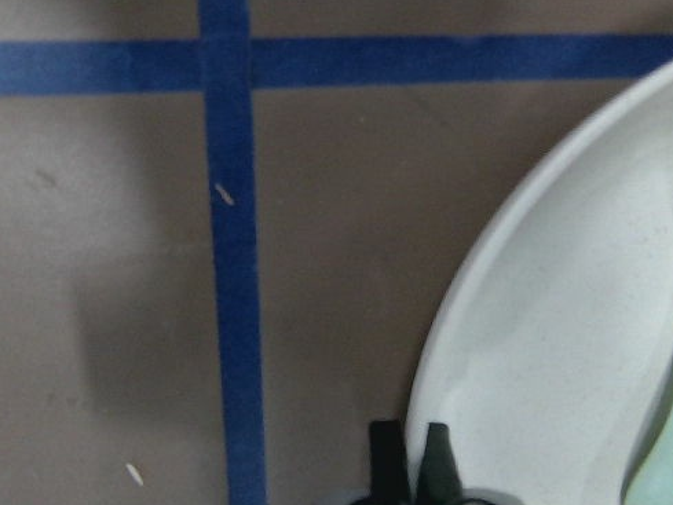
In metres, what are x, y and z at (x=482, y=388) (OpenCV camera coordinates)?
(0.041, 0.038, 0.178)

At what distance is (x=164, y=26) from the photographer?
13.4 centimetres

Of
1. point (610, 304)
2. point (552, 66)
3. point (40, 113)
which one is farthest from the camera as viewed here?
point (610, 304)

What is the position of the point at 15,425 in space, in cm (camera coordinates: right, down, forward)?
(-7.8, 4.2, 15.8)

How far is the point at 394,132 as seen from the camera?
0.501 feet

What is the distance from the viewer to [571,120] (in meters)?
0.163

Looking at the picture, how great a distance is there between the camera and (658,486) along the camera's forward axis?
200 mm

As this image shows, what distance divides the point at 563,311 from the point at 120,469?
0.126m

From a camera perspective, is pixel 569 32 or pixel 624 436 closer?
pixel 569 32

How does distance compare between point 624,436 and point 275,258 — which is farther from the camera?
point 624,436

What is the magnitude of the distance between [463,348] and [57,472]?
11.0 cm

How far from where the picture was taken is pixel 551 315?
0.175 meters

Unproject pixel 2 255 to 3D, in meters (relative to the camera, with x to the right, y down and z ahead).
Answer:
(-0.073, 0.001, 0.143)

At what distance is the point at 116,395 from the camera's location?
16.1cm

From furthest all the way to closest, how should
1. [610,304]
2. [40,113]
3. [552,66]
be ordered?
[610,304] > [552,66] > [40,113]

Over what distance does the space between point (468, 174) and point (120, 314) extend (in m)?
0.091

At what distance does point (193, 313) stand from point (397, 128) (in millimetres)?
66

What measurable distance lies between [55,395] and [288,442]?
6.1cm

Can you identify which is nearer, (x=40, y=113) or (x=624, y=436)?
(x=40, y=113)

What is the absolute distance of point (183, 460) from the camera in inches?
6.78

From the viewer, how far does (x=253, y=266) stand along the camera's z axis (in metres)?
0.158

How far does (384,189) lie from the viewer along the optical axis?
157 millimetres

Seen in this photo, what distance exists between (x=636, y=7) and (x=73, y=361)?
161 mm
